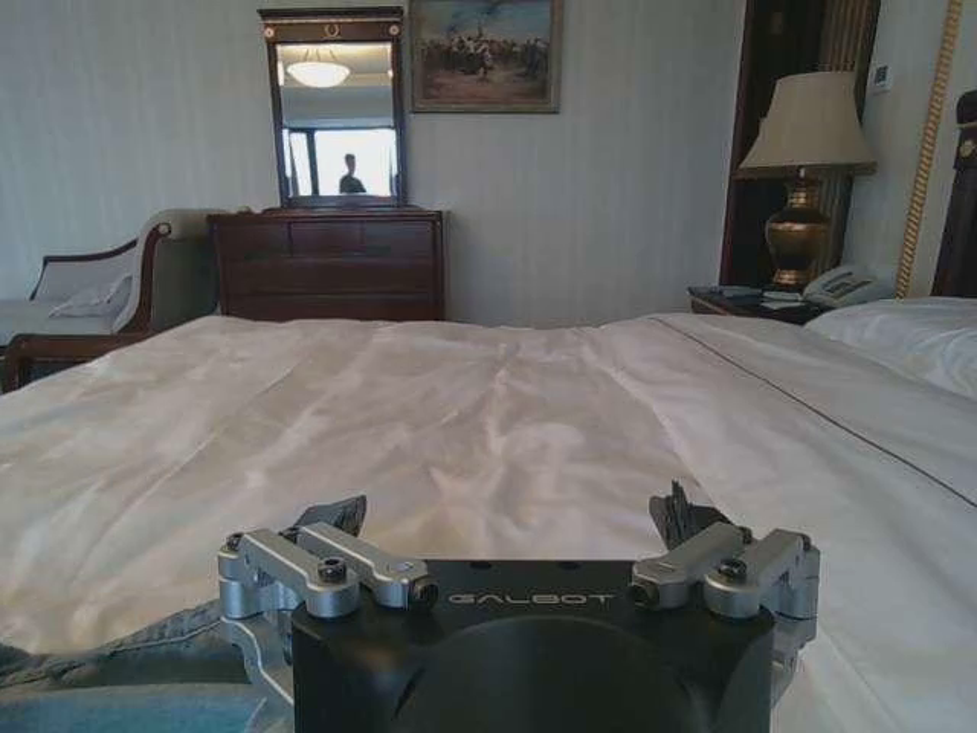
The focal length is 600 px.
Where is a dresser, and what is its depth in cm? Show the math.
Pixel: (290, 263)
Edges: (219, 264), (443, 264)
Span in pixels = 443 − 219 = 224 px
True span ≈ 113.0 cm
Distance = focal length × true span / span in pixels = 600 × 113.0 / 224 = 302.7 cm
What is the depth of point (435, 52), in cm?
315.0
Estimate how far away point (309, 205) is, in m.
3.331
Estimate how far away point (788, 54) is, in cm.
298.6
